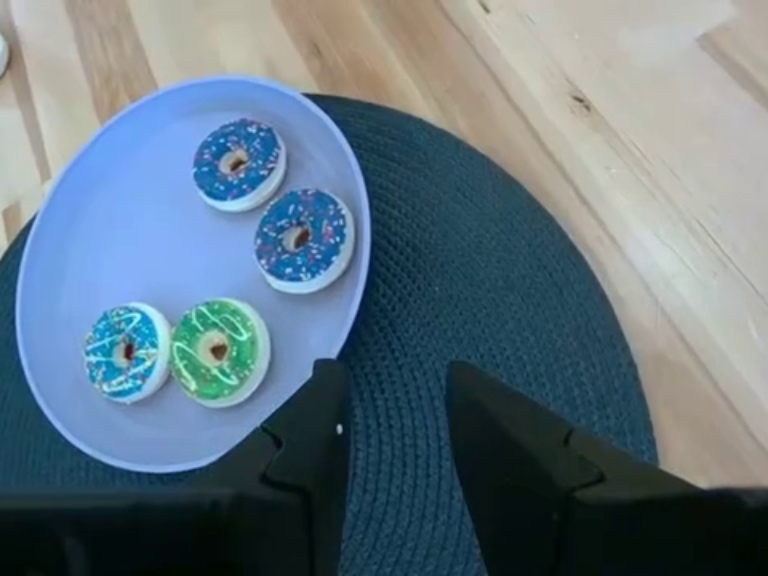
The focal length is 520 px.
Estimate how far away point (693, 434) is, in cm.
18.9
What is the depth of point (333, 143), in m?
0.243
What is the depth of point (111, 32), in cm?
35.0
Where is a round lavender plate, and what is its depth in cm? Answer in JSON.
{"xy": [132, 242], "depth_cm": 28.4}
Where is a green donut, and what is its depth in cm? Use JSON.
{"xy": [221, 335], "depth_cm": 23.5}
